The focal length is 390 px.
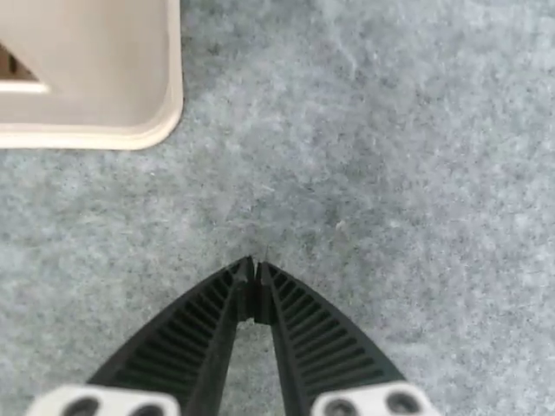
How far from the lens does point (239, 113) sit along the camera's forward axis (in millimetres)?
146

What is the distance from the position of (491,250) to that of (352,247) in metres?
0.062

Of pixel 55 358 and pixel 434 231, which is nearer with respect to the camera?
pixel 55 358

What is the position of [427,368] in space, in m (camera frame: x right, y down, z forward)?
(0.061, 0.065, 0.157)

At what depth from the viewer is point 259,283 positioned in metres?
0.118

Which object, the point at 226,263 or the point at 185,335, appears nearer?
the point at 185,335

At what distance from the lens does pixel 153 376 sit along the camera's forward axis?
3.13 inches

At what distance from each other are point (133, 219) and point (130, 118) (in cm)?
3.5

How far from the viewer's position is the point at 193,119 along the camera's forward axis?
0.143m

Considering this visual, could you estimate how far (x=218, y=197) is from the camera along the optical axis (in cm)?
14.2

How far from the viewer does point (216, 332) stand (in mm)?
95

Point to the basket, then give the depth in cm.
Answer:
[87,78], 8.0 cm

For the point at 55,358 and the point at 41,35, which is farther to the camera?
the point at 55,358

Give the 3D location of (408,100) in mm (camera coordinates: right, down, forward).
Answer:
(55, -42, 160)

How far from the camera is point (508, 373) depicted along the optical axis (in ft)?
0.538

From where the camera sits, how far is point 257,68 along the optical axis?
0.485 ft

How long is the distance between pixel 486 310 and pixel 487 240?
29 millimetres

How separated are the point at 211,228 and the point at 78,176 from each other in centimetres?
4.8
